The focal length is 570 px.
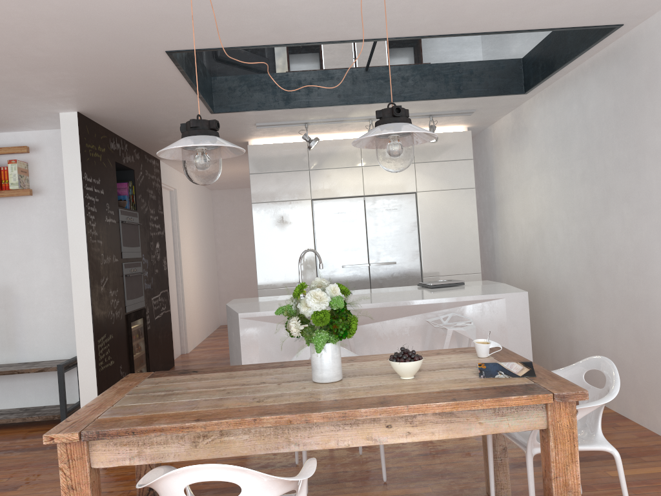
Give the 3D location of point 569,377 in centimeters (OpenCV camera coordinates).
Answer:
(115, 62, 276)

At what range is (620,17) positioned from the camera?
3.31 m

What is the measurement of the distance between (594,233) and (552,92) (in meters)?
1.28

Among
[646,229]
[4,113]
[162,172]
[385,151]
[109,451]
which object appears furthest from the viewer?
[162,172]

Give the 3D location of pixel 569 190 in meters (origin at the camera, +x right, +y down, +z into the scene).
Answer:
(1.88, -0.46, 4.52)

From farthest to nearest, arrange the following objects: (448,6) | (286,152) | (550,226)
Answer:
(286,152) > (550,226) > (448,6)

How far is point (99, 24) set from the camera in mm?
2892

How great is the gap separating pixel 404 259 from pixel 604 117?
8.73 feet

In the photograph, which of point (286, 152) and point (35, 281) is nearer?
point (35, 281)

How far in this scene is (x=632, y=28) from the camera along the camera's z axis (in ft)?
11.5

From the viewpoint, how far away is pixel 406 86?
16.0ft

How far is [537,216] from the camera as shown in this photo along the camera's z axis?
5.18 metres

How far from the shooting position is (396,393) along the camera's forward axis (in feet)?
7.09

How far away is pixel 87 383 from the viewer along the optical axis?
14.8 ft

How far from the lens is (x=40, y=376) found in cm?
502

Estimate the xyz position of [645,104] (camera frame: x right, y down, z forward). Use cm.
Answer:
(189, -86, 344)

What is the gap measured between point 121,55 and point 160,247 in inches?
142

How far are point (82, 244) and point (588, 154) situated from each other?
3900 mm

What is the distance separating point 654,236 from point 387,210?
300 centimetres

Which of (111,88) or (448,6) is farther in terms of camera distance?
(111,88)

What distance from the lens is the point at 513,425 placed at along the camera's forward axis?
6.76 ft

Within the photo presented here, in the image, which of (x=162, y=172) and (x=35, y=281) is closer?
(x=35, y=281)

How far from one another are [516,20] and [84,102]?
3.06 m
